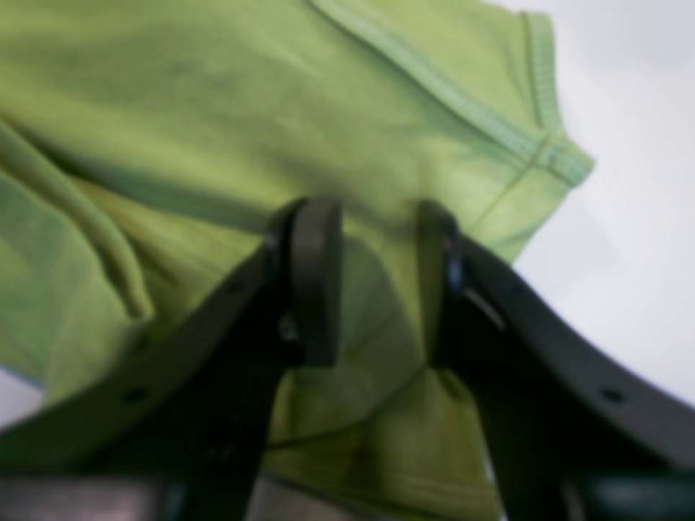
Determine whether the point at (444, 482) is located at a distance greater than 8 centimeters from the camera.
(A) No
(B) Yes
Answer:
B
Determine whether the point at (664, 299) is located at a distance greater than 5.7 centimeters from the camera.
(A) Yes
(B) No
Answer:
A
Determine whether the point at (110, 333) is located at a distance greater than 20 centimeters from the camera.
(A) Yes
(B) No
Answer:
B
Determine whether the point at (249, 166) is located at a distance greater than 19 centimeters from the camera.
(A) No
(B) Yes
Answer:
A
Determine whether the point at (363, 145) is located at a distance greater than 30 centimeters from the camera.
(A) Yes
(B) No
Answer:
B
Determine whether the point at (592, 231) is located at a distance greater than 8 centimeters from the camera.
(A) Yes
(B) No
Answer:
A
